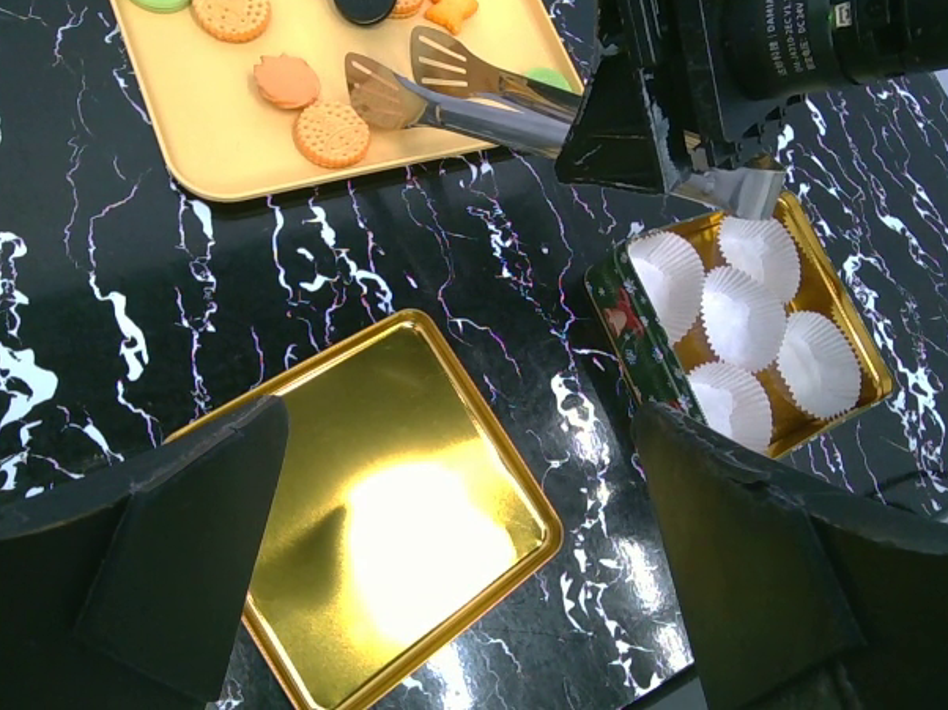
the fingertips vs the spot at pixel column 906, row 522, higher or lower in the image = higher
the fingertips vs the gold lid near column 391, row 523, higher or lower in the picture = higher
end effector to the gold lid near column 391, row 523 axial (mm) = 65
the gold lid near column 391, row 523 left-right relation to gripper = left
